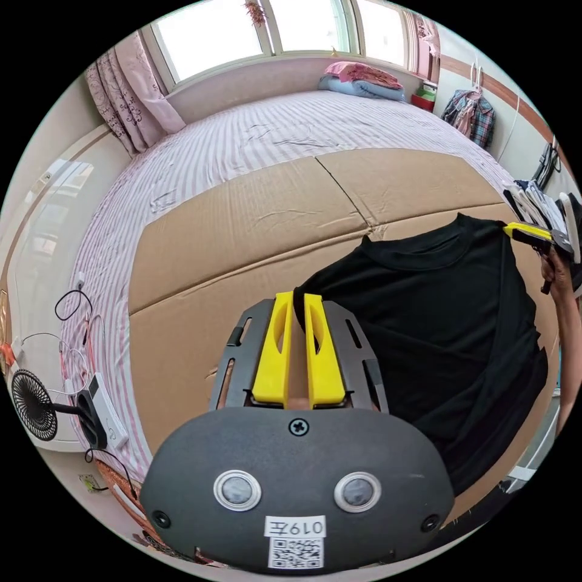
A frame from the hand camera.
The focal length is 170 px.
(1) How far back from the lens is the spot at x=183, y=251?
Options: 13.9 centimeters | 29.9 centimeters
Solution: 29.9 centimeters
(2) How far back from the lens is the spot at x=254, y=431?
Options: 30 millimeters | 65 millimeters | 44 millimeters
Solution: 44 millimeters
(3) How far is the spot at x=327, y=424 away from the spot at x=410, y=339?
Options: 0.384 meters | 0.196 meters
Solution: 0.196 meters
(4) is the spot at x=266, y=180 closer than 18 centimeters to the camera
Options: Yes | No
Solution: No
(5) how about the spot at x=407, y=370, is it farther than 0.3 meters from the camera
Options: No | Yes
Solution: No
